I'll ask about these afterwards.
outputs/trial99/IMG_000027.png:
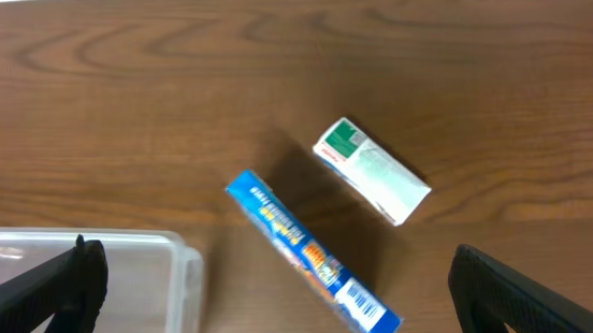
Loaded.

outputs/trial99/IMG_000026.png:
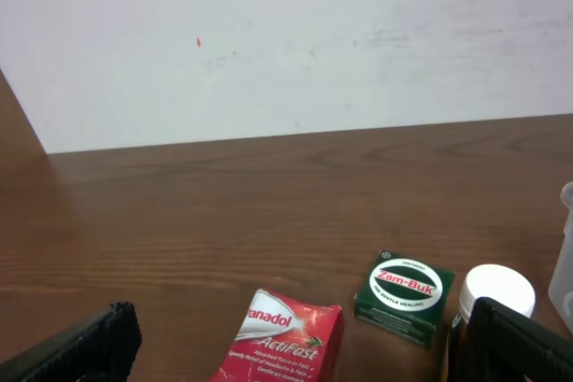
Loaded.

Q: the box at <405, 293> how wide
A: Close to 2.4 in.
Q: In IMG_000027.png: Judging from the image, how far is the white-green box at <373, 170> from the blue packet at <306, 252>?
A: Somewhere around 5.2 in.
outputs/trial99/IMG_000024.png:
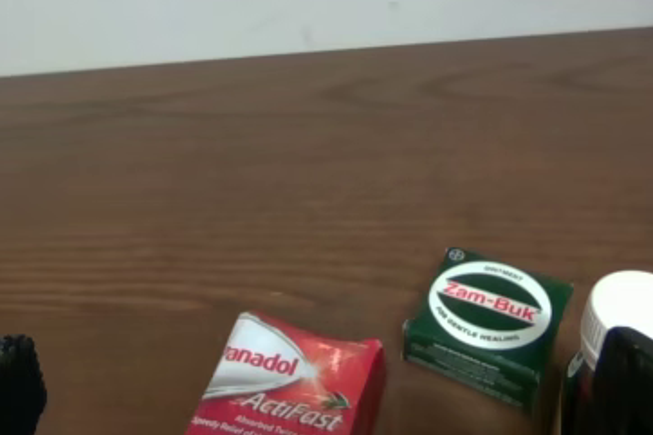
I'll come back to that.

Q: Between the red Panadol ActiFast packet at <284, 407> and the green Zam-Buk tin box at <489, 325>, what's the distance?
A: Just about 4.0 in.
